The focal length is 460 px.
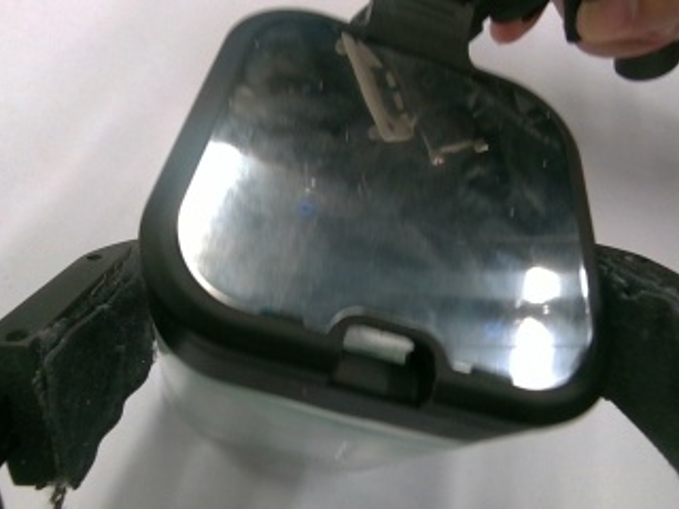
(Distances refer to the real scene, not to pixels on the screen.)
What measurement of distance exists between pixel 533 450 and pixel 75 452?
5.56 inches

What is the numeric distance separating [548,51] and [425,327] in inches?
11.04

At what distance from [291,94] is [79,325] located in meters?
0.054

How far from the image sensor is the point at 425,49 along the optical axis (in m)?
0.101

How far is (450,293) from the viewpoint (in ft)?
0.242

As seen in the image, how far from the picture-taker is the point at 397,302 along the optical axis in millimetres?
70

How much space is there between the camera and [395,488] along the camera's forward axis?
0.449ft

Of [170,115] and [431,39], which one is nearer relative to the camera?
[431,39]

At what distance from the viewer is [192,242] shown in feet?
0.204

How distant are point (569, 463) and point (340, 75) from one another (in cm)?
14.5

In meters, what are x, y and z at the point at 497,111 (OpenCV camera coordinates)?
(0.033, -0.030, 0.099)

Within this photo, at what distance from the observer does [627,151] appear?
0.844 feet

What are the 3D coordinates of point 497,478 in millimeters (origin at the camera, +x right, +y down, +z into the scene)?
(49, 70, 147)

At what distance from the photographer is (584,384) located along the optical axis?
2.82 inches

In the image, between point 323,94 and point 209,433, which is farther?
point 209,433

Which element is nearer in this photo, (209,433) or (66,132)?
(209,433)

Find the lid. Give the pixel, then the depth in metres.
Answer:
(378, 200), 0.079 metres

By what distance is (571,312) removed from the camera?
7.6cm
